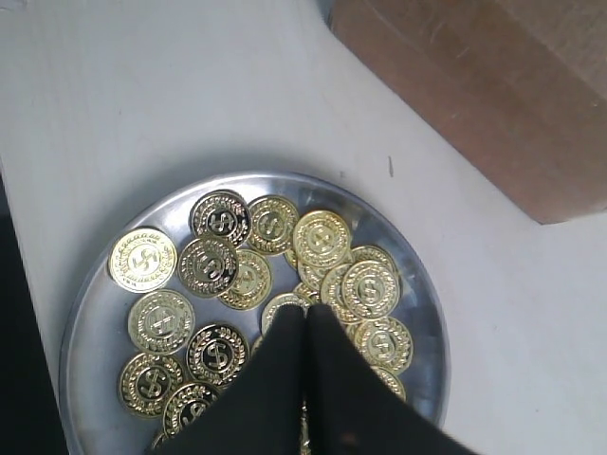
**Question:** Which of pixel (104, 367) and pixel (454, 144) is the camera farther from? Tell me briefly.
**Answer:** Out of pixel (104, 367) and pixel (454, 144), the one further from the camera is pixel (454, 144).

**Question:** At what distance from the camera does pixel (254, 194) appear? Tell me briefly.
**Answer:** Relative to the camera, pixel (254, 194) sits at a depth of 26.7 centimetres.

**Question:** the depth at pixel (393, 297)? Tell me briefly.
**Answer:** Measured from the camera, pixel (393, 297) is 26.8 centimetres away.

**Question:** the camera and pixel (133, 330) more than 10 centimetres apart?
**Answer:** Yep

**Question:** Along the viewing direction, how far away is pixel (261, 311)? Tell me briefly.
**Answer:** In camera coordinates, pixel (261, 311) has a depth of 26.1 centimetres.

**Question:** Is pixel (68, 103) less than 60 centimetres out from the lens?
**Answer:** Yep

**Question:** Say how far pixel (104, 367) is from pixel (393, 297). Tell me briefly.
**Answer:** Measured in 3D, the distance from pixel (104, 367) to pixel (393, 297) is 15.8 centimetres.

